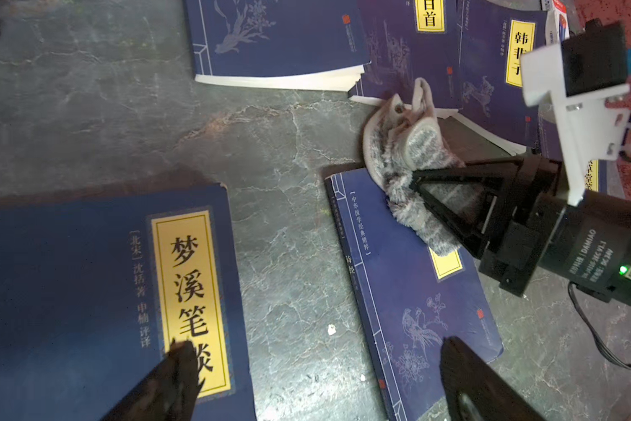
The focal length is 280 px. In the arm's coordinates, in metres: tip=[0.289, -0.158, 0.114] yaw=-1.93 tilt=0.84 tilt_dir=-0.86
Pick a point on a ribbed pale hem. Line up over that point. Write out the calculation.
Ribbed pale hem: pixel (404, 147)
Going straight down, the gripper lands at: (245, 311)
Offset right in the picture ≈ 0.109 m
Offset up in the picture ≈ 0.111 m
Picture right, in the arm's axes = (cos(yaw), sin(yaw)) = (cos(-1.93), sin(-1.93)) = (-0.352, -0.936)
Picture up, in the arm's axes = (-sin(yaw), cos(yaw)) = (0.936, -0.352)
Move = offset right * picture right + offset up * picture up = 0.109 * (-0.352, -0.936) + 0.111 * (0.936, -0.352) = (0.066, -0.141) m
New position = tip + move = (0.289, -0.158) + (0.066, -0.141) = (0.355, -0.299) m
Length of the move = sqrt(0.066^2 + (-0.141)^2) = 0.156 m
Lined up to begin with (within 0.02 m)? 0.156 >= 0.02, so no
